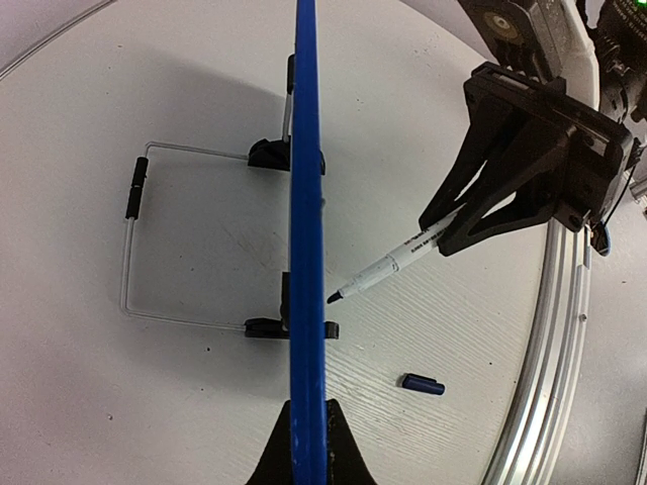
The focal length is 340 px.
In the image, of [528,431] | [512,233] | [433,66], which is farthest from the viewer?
[433,66]

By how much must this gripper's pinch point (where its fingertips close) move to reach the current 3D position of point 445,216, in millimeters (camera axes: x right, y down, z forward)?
(66, -62, 73)

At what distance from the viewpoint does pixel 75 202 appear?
25.5 cm

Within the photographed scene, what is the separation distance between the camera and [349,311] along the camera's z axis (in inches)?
11.52

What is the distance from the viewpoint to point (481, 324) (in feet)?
1.07

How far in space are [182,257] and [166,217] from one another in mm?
39

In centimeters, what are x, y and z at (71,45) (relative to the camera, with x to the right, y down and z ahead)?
(-30.8, -24.0, 31.3)

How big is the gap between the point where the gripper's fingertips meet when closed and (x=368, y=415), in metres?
0.20

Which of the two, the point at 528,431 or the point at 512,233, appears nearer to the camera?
the point at 528,431

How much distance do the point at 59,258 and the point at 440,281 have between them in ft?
1.17

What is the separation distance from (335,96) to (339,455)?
38.5cm

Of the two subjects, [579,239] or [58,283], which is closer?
[58,283]

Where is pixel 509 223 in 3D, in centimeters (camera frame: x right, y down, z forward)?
(10.5, -0.7, 16.7)

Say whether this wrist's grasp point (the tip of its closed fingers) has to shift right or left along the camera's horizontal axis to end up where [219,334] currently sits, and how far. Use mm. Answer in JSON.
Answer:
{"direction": "left", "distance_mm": 74}

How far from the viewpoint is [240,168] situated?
31.4cm

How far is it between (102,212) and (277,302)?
17.2cm

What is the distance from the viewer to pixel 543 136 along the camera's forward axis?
13.5 cm

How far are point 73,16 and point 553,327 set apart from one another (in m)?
0.76

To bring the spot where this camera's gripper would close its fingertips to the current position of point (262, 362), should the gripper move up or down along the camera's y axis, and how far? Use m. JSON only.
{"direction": "down", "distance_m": 0.047}

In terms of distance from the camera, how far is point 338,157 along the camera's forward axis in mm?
351

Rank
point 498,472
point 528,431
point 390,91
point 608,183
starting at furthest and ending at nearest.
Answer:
1. point 390,91
2. point 528,431
3. point 498,472
4. point 608,183

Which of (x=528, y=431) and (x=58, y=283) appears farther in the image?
(x=528, y=431)

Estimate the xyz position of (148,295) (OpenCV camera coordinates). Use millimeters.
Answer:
(-132, 47, 249)

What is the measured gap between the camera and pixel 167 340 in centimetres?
24.1

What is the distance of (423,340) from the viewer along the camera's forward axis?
0.30m

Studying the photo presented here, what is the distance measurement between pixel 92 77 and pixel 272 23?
0.815ft

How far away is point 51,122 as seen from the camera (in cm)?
27.2
